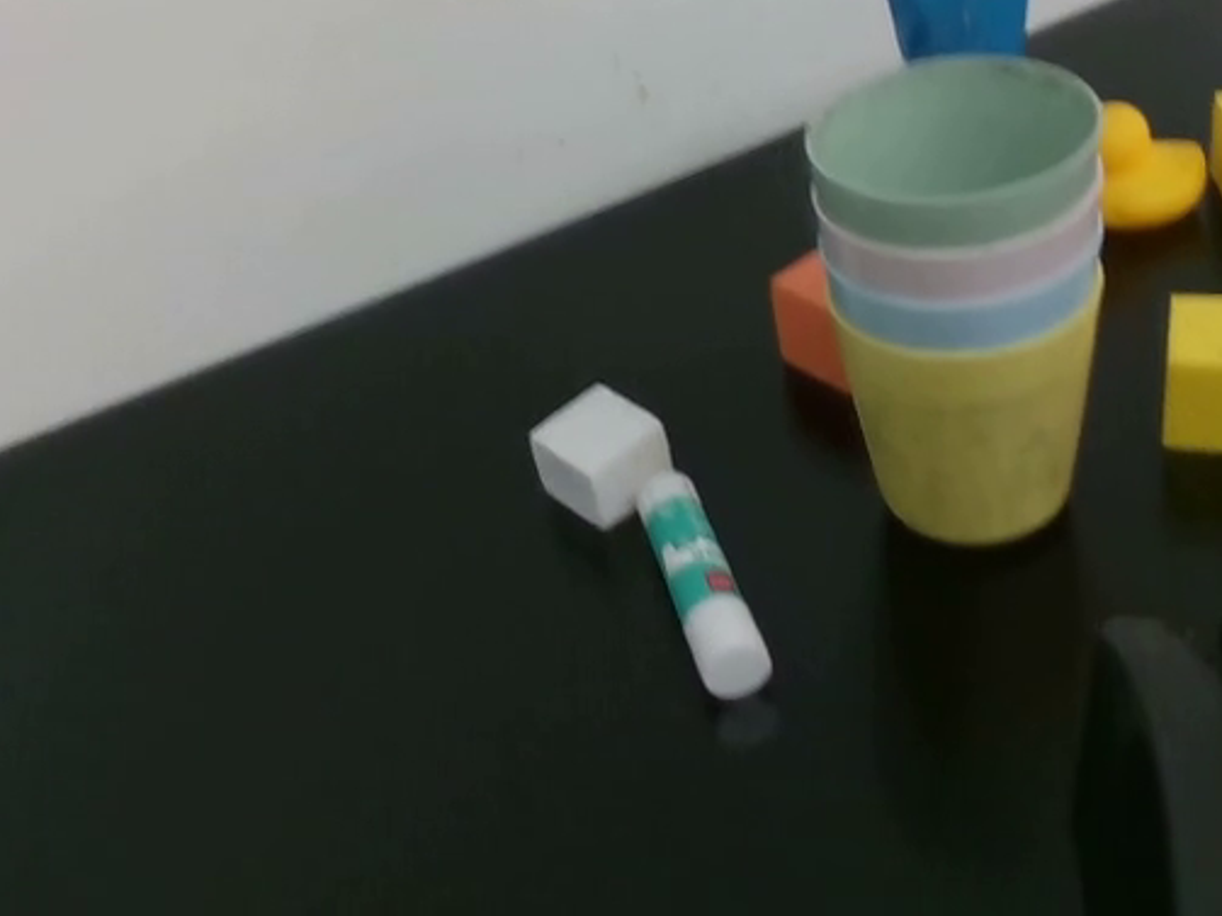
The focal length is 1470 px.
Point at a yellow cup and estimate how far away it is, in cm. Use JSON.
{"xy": [968, 431], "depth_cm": 41.7}
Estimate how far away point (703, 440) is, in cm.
52.2
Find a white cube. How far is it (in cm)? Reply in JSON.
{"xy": [601, 443], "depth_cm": 48.8}
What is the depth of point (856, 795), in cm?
38.7
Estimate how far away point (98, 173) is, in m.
0.58
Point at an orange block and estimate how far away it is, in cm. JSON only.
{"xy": [802, 309], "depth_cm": 52.1}
